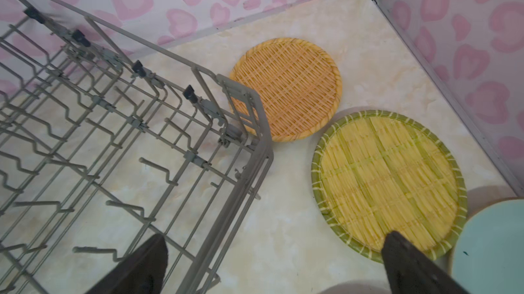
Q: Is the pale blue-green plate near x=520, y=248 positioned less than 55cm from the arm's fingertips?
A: yep
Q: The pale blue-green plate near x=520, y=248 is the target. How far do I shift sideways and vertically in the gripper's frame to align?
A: 27.6cm to the right / 13.8cm down
